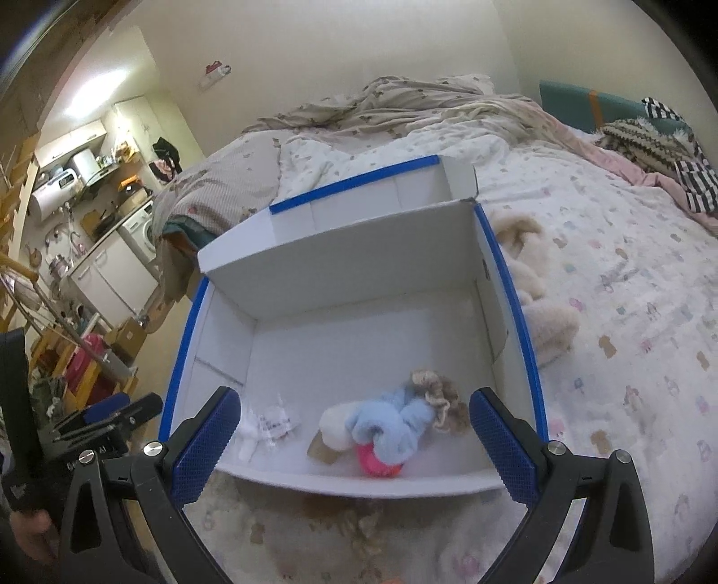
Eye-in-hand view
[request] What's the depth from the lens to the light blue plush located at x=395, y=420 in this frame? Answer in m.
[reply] Roughly 0.201 m.
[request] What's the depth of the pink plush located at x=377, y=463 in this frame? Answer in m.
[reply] Roughly 0.213 m.
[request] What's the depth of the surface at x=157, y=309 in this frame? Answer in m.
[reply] Roughly 2.010 m.
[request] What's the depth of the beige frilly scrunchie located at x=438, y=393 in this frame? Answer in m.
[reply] Roughly 0.231 m.
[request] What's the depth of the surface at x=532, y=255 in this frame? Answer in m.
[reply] Roughly 0.317 m.
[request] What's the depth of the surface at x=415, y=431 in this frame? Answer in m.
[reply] Roughly 0.219 m.
